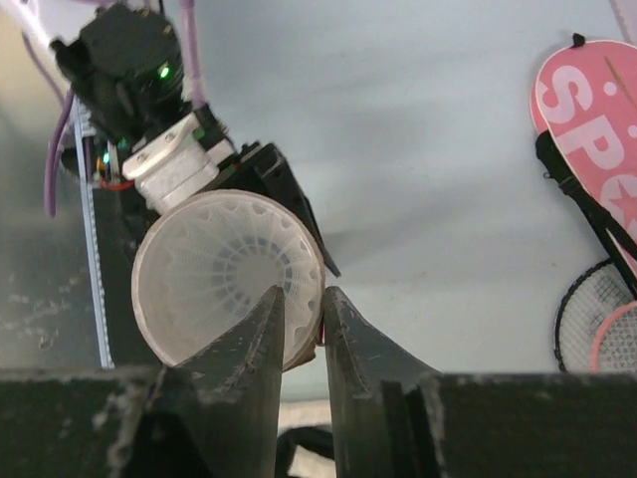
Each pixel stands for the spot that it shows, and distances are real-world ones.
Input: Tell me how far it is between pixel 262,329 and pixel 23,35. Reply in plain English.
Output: That's roughly 66.0cm.
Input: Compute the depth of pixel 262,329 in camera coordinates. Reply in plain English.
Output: Somewhere near 10.0cm.
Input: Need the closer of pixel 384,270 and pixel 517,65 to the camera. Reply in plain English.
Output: Pixel 384,270 is closer to the camera.
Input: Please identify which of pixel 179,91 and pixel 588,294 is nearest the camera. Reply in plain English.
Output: Pixel 179,91, I think.
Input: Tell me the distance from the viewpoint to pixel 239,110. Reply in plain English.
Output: Around 57.7cm.
